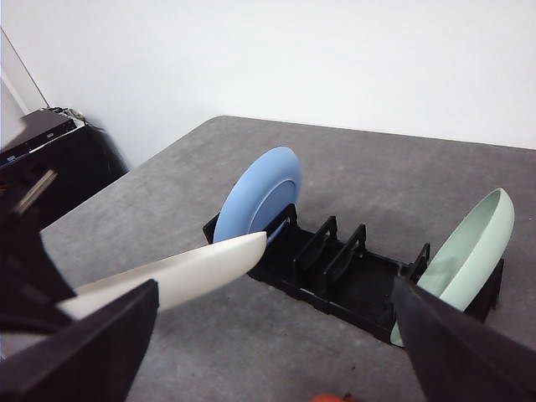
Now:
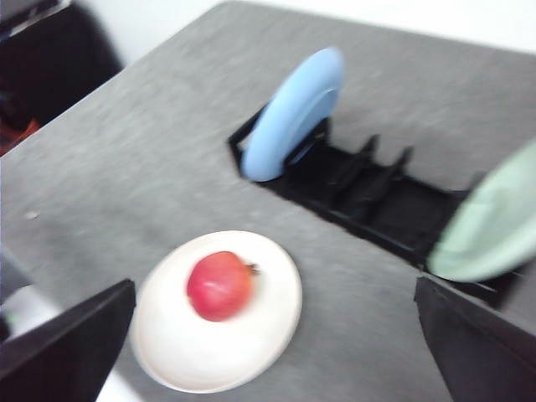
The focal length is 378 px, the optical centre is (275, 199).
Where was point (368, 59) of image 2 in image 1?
[335, 156]
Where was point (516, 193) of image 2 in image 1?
[459, 261]
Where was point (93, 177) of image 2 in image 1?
[83, 272]
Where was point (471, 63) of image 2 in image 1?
[423, 154]
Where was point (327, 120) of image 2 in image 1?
[293, 206]
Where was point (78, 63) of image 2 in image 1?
[86, 174]
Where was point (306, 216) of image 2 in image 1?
[278, 295]
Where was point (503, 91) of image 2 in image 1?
[452, 175]
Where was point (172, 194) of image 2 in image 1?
hidden
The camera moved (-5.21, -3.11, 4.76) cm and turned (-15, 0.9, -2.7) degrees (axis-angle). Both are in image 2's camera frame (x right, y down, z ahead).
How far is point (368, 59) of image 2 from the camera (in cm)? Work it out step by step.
Same point in image 1: (335, 156)
Lens distortion: small
Corrected for the turn = (335, 156) rotated by (15, -0.9, 2.7) degrees = (337, 54)
Disparity in x = 337 - 368 = -31 px
Pixels from centre = 337 - 275 = 62 px
Depth = (focal length * move right - pixels from centre * move ahead) / disparity = (378 * (-5.21) - 62 * 4.76) / (-31) = (-1969.38 - 295.12) / (-31) = -2264.5 / (-31) = 73.0 cm
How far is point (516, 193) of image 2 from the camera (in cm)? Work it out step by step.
Same point in image 1: (459, 261)
Lens distortion: small
Corrected for the turn = (459, 261) rotated by (15, -0.9, 2.7) degrees = (449, 170)
Disparity in x = 449 - 516 = -67 px
Pixels from centre = 449 - 275 = 174 px
Depth = (focal length * move right - pixels from centre * move ahead) / disparity = (378 * (-5.21) - 174 * 4.76) / (-67) = (-1969.38 - 828.24) / (-67) = -2797.62 / (-67) = 41.8 cm
